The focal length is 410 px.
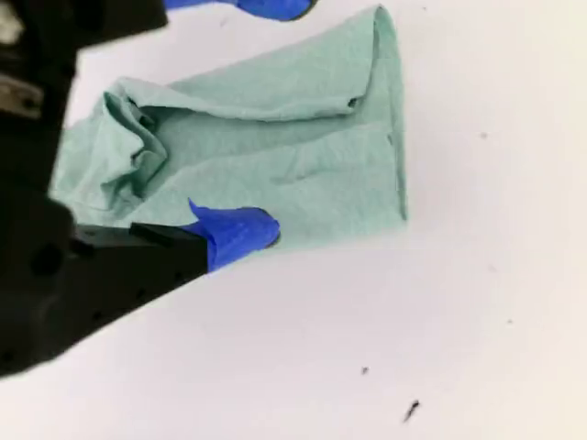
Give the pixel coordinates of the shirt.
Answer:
(276, 137)

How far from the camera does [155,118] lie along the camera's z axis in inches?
10.61
